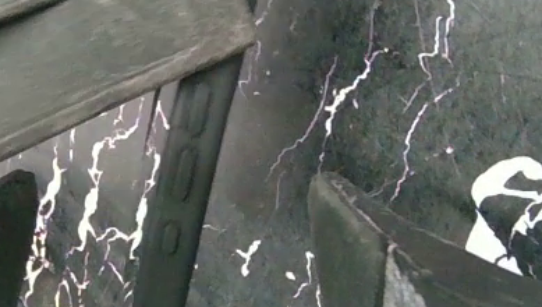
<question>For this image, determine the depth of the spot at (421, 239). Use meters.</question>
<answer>Approximately 0.104 m</answer>
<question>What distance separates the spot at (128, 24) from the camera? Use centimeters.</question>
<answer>Approximately 10.7 cm</answer>
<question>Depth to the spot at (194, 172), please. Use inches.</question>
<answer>Approximately 4.8 in</answer>
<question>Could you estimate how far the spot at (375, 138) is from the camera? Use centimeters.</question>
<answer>Approximately 19.3 cm</answer>
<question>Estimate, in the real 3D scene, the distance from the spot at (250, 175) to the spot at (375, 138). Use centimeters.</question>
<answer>Approximately 5.3 cm</answer>
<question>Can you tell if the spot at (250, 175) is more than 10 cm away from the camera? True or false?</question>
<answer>True</answer>
